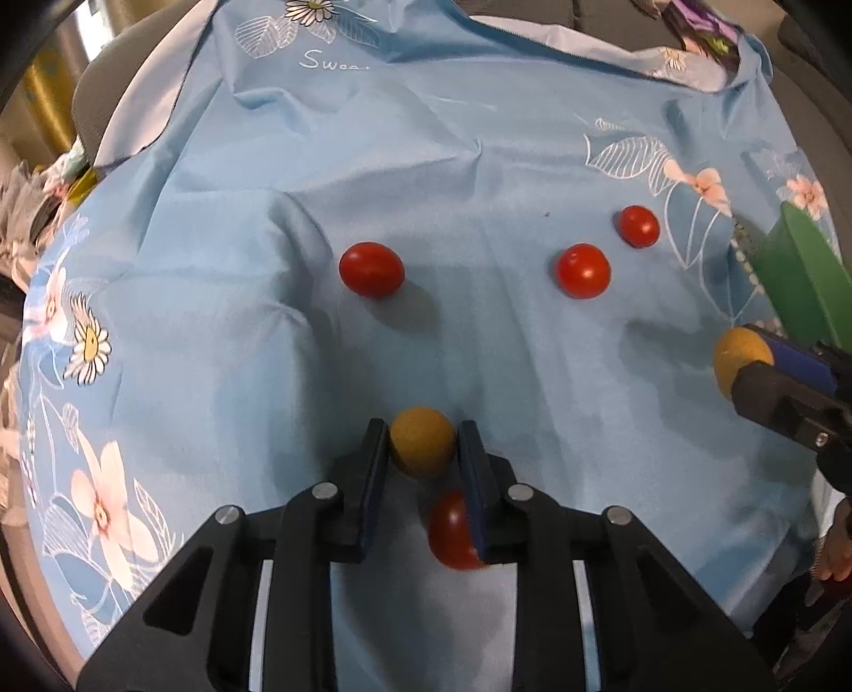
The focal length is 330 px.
Is the blue flowered cloth at pixel (202, 361) farther from the left or right edge of the photo?
Right

If a horizontal line swept up the image from its bottom edge, which would it touch first, the yellow fruit at pixel (421, 433) or the red tomato at pixel (371, 268)?
The yellow fruit

To slide the blue flowered cloth at pixel (202, 361) to the horizontal centre of the photo, which way should it move, right or left?
Right

